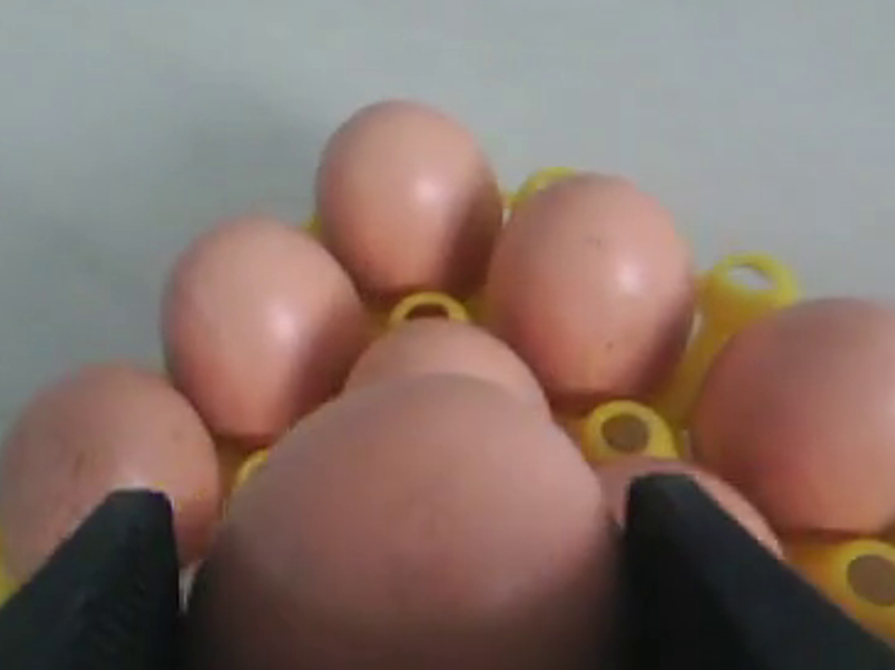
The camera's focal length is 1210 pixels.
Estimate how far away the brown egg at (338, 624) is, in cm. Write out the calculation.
Actual size ~ 3.9 cm
Opposite edges: (187, 624), (616, 624)
Size in pixels = 616 - 187 = 429 px
Depth = focal length * actual size / size in pixels = 1210 * 3.9 / 429 = 11.0 cm
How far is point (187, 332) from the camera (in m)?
0.239
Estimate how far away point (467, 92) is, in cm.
36.4
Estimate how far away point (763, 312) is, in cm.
22.8
